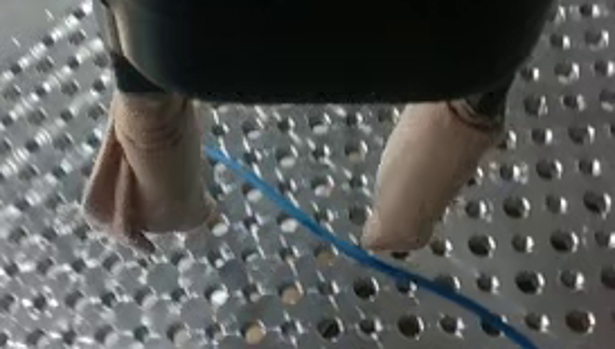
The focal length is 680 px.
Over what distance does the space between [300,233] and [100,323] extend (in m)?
0.084

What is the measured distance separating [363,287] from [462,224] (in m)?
0.044

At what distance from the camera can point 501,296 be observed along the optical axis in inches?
9.72

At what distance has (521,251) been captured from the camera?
0.254 meters

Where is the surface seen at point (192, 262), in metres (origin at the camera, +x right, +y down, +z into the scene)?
(-0.045, 0.034, 0.264)

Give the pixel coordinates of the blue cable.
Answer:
(442, 291)

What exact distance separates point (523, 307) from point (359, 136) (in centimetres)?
8.9

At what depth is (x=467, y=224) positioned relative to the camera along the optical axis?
0.259m

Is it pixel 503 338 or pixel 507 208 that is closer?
pixel 503 338

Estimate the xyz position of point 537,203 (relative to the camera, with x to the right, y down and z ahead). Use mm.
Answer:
(84, 11, 260)

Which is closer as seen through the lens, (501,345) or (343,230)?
(501,345)

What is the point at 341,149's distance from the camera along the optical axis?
27.8cm

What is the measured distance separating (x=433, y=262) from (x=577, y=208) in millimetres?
55

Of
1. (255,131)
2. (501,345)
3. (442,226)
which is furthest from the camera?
(255,131)

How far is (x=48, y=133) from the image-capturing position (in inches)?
11.68

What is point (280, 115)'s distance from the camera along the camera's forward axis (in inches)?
11.31

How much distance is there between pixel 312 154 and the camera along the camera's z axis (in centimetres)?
27.8

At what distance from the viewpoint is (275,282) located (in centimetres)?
25.7
